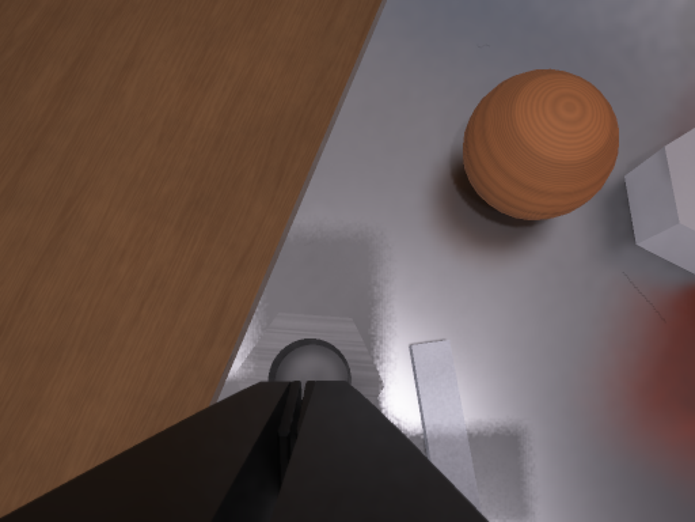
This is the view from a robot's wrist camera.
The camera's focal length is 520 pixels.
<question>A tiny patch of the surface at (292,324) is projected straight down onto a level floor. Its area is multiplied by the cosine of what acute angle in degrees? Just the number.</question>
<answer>0</answer>
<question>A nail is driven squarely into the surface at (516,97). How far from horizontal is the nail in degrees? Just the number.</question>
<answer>52</answer>
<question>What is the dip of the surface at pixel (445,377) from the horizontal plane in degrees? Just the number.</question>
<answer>0</answer>
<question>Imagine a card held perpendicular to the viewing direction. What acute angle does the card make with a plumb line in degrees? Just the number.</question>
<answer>75</answer>
